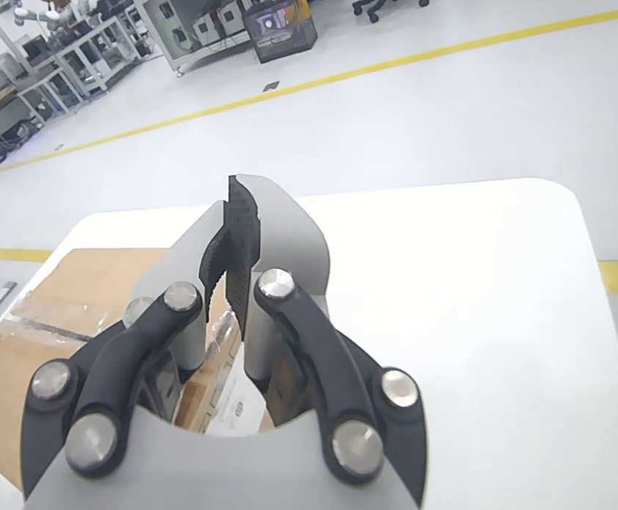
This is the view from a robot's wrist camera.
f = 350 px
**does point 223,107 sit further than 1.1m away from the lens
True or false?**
True.

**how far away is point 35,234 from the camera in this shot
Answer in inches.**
Point 35,234 sits about 84.5in away.

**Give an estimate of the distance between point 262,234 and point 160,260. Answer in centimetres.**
Somewhere around 2.9cm.

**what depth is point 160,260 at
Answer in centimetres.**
9.4cm or so.

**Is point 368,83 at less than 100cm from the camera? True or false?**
False.

